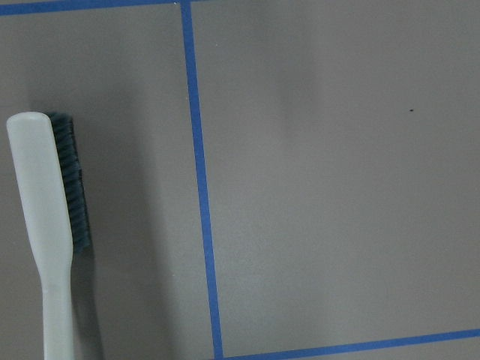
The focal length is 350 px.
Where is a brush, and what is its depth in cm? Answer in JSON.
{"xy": [42, 139], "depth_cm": 30.9}
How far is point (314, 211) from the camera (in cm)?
38.0
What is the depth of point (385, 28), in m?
0.359
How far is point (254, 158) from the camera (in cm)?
37.0
